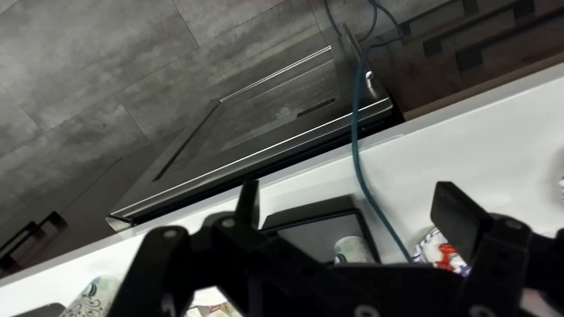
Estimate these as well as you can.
How far is the teal hose seen at (355, 145) from me, looking through this camera? (Unit: centimeters) Use a full sentence.
The teal hose seen at (355, 145) appears at a camera distance of 47.1 centimetres.
How much farther away does the spot at (164, 45) sit than the spot at (281, 79)? (Unit: centimeters) Use a full sentence.
From the camera, the spot at (164, 45) is more distant than the spot at (281, 79) by 19.6 centimetres.
Depth-wise, the spot at (300, 267) or the spot at (34, 269): which comes first? Use a full sentence.
Of the spot at (300, 267) and the spot at (34, 269), the lower depth value goes to the spot at (300, 267).
Q: distance between the teal hose seen at (355, 145) and the spot at (142, 45)? (Unit: centimeters) Use a full sentence.
The segment joining the teal hose seen at (355, 145) and the spot at (142, 45) has a length of 119.5 centimetres.
Estimate the camera's range to the spot at (142, 45). (Unit: centimeters) Use a full sentence.
In this image, the depth of the spot at (142, 45) is roughly 133.6 centimetres.
Find the real distance, not the image one, between the spot at (300, 267) and the spot at (34, 269). (Unit: centimeters) Use a full sentence.
The segment joining the spot at (300, 267) and the spot at (34, 269) has a length of 91.2 centimetres.
Say the depth of the spot at (294, 152). (Unit: centimeters) Use a full sentence.
The distance from the camera to the spot at (294, 152) is 53.9 centimetres.
